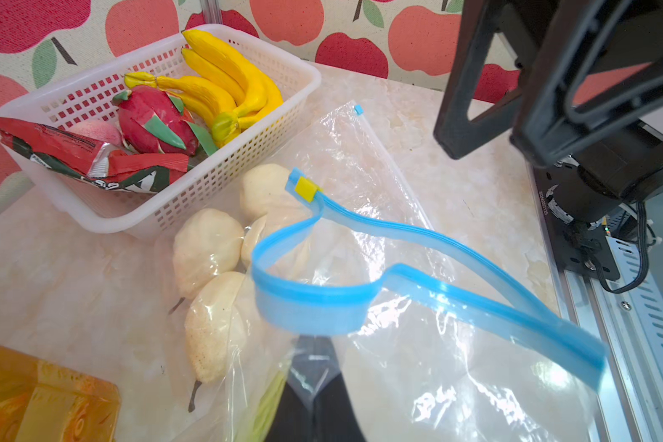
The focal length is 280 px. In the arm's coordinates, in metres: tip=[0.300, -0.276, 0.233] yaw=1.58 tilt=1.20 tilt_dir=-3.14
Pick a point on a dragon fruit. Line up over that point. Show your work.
Dragon fruit: at (157, 120)
Where the gripper would land: (308, 413)
Error right in the picture ≈ -0.204 m
Error up in the picture ≈ 0.279 m
Picture right, in the arm's axes = (cos(yaw), sin(yaw)) = (cos(1.58), sin(1.58)) = (-0.009, 1.000)
Picture up, in the arm's axes = (-sin(yaw), cos(yaw)) = (-1.000, -0.009)
Move = error right × picture right + error up × picture up = -0.204 × (-0.009, 1.000) + 0.279 × (-1.000, -0.009) = (-0.277, -0.207) m
Goal = tip + move = (0.300, -0.276) + (-0.277, -0.207) = (0.023, -0.483) m
Distance to move = √((-0.277)² + (-0.207)²) = 0.346 m
Already lined up (within 0.02 m)? 0.346 ≥ 0.02, so no
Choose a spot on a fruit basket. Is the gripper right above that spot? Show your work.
Fruit basket: at (309, 81)
Where the gripper would land: (308, 413)
Error right in the picture ≈ -0.005 m
Error up in the picture ≈ 0.375 m
Picture right, in the arm's axes = (cos(yaw), sin(yaw)) = (cos(1.58), sin(1.58)) = (-0.009, 1.000)
Picture up, in the arm's axes = (-sin(yaw), cos(yaw)) = (-1.000, -0.009)
Move = error right × picture right + error up × picture up = -0.005 × (-0.009, 1.000) + 0.375 × (-1.000, -0.009) = (-0.375, -0.008) m
Goal = tip + move = (0.300, -0.276) + (-0.375, -0.008) = (-0.075, -0.284) m
Distance to move = √((-0.375)² + (-0.008)²) = 0.375 m
Lined up (within 0.02 m)? 0.375 ≥ 0.02, so no
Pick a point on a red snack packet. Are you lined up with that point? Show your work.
Red snack packet: at (60, 143)
Where the gripper would land: (308, 413)
Error right in the picture ≈ -0.227 m
Error up in the picture ≈ 0.169 m
Picture right, in the arm's axes = (cos(yaw), sin(yaw)) = (cos(1.58), sin(1.58)) = (-0.009, 1.000)
Picture up, in the arm's axes = (-sin(yaw), cos(yaw)) = (-1.000, -0.009)
Move = error right × picture right + error up × picture up = -0.227 × (-0.009, 1.000) + 0.169 × (-1.000, -0.009) = (-0.167, -0.229) m
Goal = tip + move = (0.300, -0.276) + (-0.167, -0.229) = (0.133, -0.505) m
Distance to move = √((-0.167)² + (-0.229)²) = 0.283 m
Lined up (within 0.02 m)? 0.283 ≥ 0.02, so no
